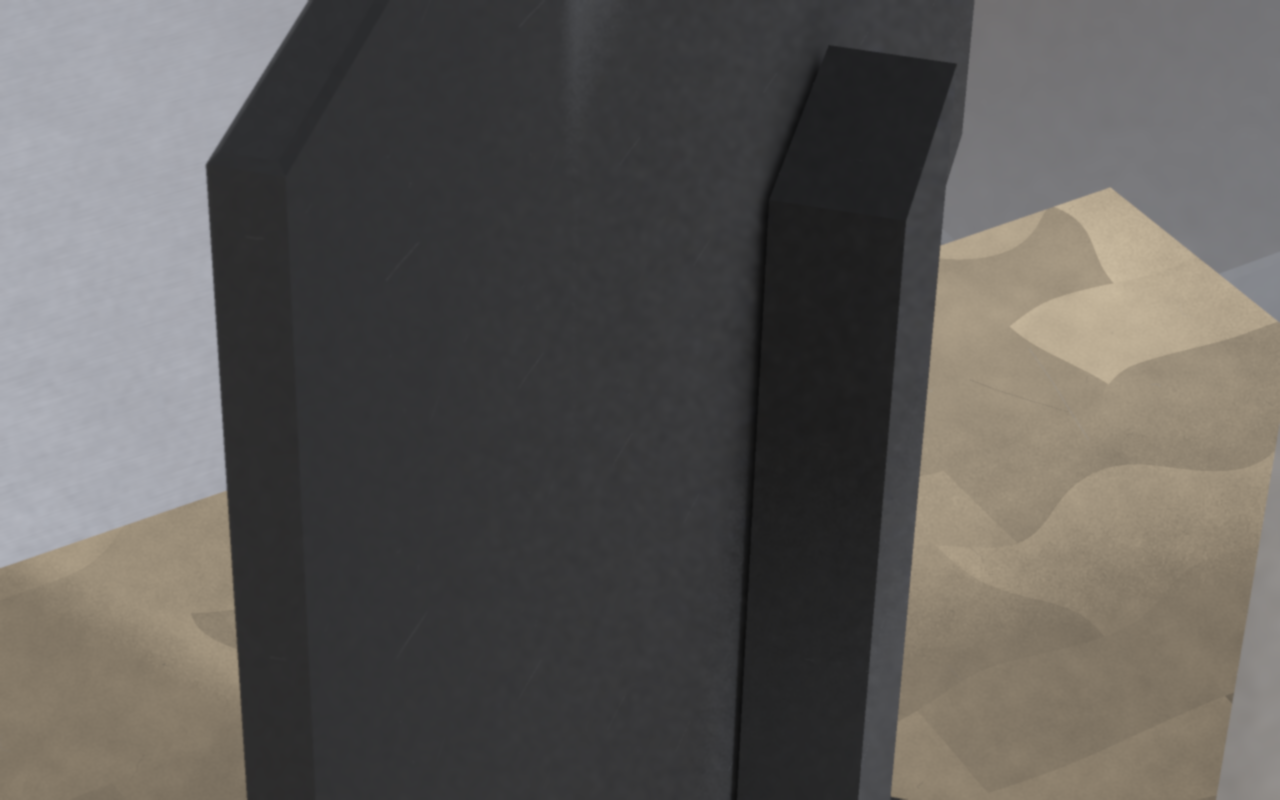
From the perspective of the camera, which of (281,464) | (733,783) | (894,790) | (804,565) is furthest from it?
(894,790)

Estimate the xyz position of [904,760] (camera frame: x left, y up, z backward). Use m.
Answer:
(-0.070, -0.095, -0.913)

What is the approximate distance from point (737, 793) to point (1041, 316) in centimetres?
39.2

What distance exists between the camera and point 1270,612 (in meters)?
0.429

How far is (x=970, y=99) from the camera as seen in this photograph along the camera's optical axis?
2.044 m

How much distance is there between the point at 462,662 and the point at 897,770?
483 millimetres

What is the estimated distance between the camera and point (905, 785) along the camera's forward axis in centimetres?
90.6

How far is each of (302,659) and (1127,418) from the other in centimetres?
69.2

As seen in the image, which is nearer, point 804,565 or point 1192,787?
point 804,565

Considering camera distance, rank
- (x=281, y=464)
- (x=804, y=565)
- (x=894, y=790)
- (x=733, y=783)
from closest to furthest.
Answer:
(x=281, y=464) < (x=804, y=565) < (x=733, y=783) < (x=894, y=790)

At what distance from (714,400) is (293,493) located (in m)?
0.260

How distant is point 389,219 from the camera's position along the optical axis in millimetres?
369

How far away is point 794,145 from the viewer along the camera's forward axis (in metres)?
0.636

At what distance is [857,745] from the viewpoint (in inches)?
27.37

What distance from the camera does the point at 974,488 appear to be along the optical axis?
100.5cm

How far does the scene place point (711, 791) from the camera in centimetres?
68.4

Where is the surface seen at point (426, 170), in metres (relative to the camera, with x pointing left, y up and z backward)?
(0.023, 0.025, -0.381)

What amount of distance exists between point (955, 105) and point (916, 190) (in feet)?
1.028

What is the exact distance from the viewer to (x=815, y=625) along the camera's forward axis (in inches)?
26.73

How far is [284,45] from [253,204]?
22 mm

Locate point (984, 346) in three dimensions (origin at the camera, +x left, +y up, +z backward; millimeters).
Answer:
(-106, 16, -1061)

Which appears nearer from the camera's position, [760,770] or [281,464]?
[281,464]
